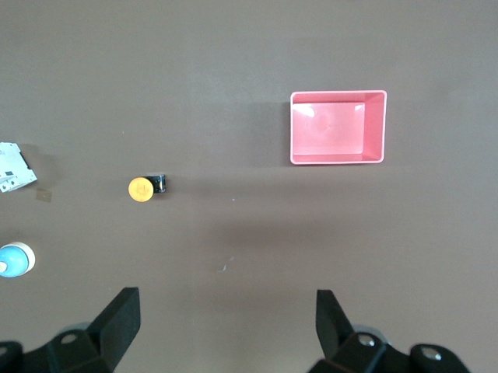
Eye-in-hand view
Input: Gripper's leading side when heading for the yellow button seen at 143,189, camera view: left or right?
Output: left
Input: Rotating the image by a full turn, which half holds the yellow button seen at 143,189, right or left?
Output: left
